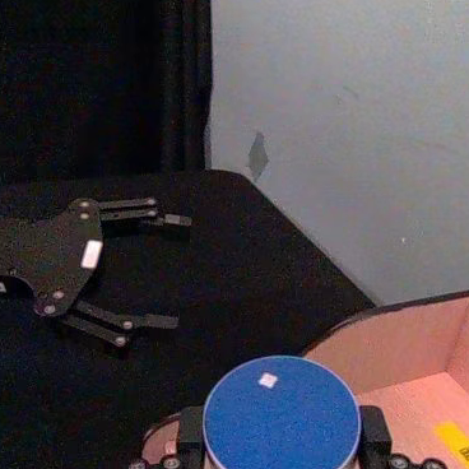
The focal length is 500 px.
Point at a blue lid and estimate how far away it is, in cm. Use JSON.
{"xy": [282, 417], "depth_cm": 14.9}
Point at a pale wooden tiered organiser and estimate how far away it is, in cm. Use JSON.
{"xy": [441, 360], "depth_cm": 29.4}
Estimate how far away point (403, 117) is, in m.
0.438
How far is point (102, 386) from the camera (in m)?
0.389
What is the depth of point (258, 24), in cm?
67.0
